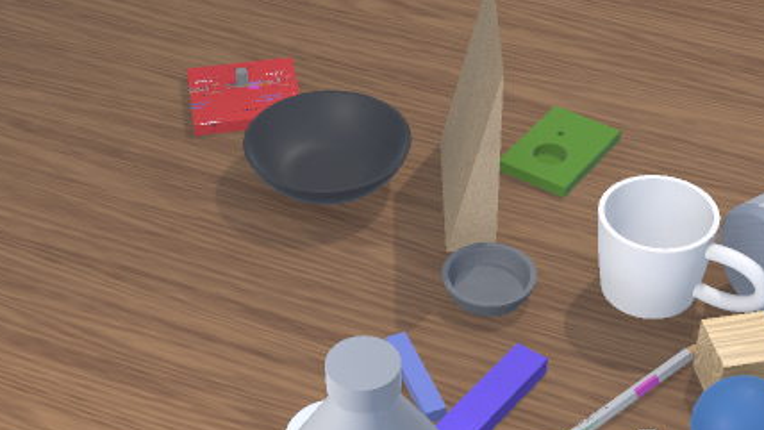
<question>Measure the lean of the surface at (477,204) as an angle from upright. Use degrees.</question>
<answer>0°.</answer>
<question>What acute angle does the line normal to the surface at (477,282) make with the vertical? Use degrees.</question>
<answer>0°.</answer>
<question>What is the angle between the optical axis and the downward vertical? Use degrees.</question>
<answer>50°.</answer>
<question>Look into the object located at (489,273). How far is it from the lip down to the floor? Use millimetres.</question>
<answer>11 mm.</answer>
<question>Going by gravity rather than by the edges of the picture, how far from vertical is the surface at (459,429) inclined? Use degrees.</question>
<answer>90°.</answer>
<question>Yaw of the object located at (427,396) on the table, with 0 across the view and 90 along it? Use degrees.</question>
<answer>70°.</answer>
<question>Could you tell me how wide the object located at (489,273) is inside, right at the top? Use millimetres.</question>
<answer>50 mm.</answer>
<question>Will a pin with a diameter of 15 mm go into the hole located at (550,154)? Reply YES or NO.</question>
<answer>YES.</answer>
